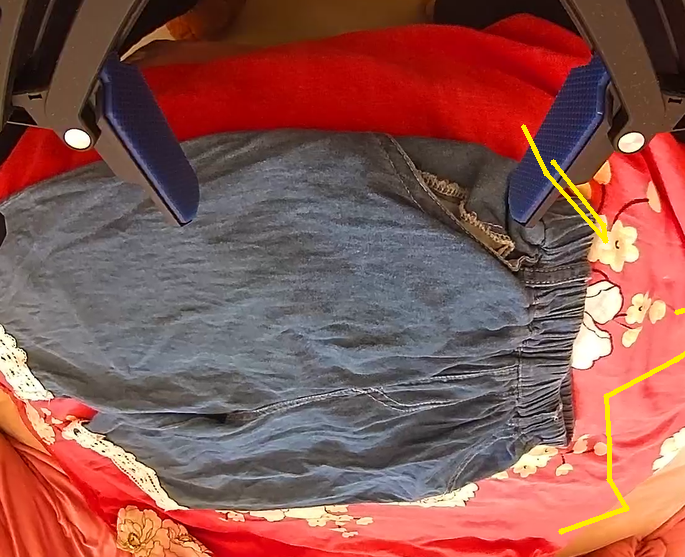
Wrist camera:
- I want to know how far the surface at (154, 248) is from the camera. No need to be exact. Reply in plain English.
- Roughly 0.19 m from the viewpoint.
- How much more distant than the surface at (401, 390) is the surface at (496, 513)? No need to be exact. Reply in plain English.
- Just about 0.13 m.
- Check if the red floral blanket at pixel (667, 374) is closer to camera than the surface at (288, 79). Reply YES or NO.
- NO
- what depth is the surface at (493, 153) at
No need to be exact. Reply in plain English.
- 0.16 m, roughly.
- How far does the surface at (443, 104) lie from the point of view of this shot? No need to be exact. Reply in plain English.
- 0.16 m, roughly.
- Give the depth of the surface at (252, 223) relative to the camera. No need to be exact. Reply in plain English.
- 0.18 m or so.
